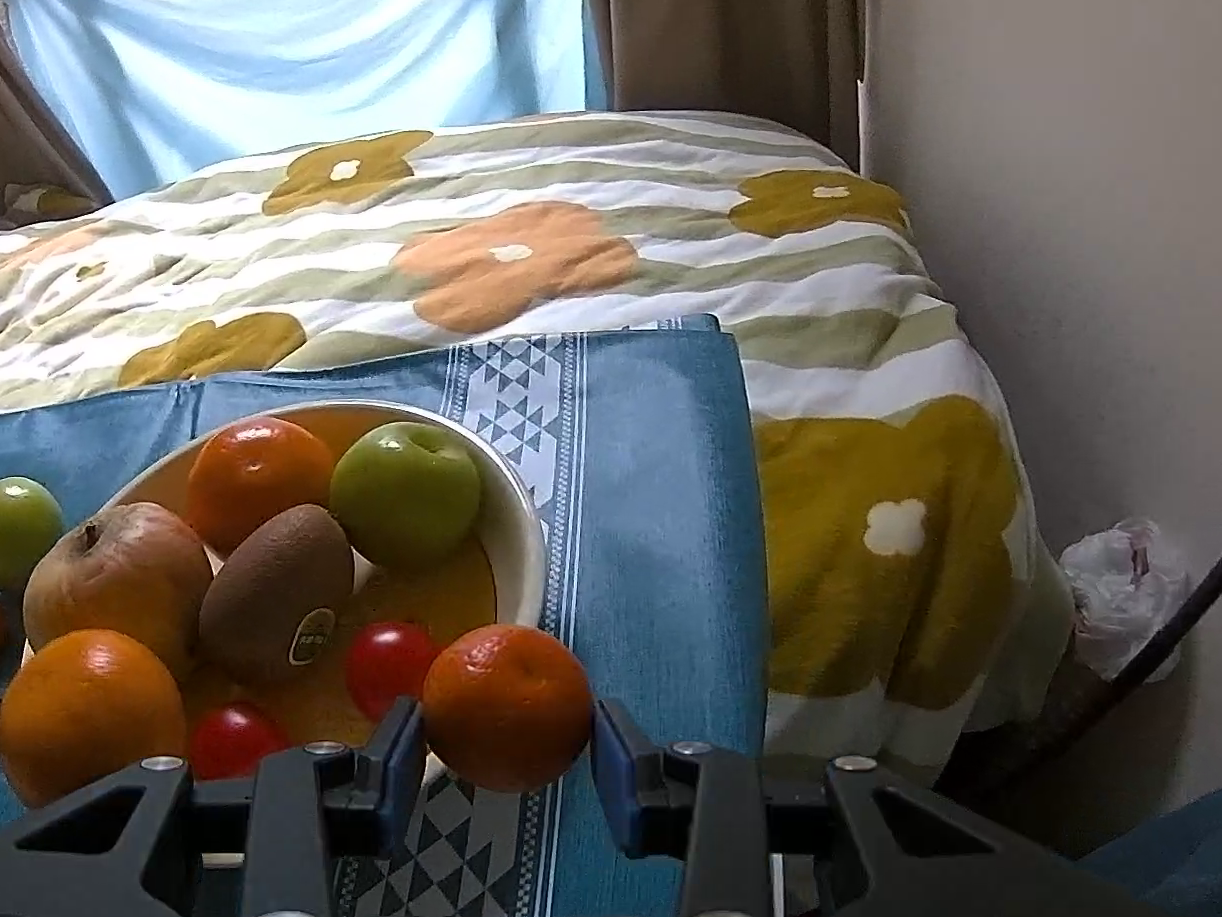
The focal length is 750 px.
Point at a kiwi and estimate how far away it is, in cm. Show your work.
Location: (278, 594)
Opposite edges: (226, 671), (334, 520)
Size in the image = sqrt((334 - 226)^2 + (671 - 520)^2) = 186 px
Physical size ≈ 6.2 cm
Distance = focal length * physical size / size in the image = 750 * 6.2 / 186 = 25.0 cm
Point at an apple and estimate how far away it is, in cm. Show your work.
Location: (405, 490)
Opposite edges: (355, 442), (458, 545)
Size in the image = sqrt((458 - 355)^2 + (545 - 442)^2) = 146 px
Physical size ≈ 5.3 cm
Distance = focal length * physical size / size in the image = 750 * 5.3 / 146 = 27.2 cm
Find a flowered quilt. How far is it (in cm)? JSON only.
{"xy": [917, 598], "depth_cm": 47.4}
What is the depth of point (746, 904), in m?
0.061
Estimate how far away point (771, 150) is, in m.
0.996
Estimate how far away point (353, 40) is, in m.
1.314
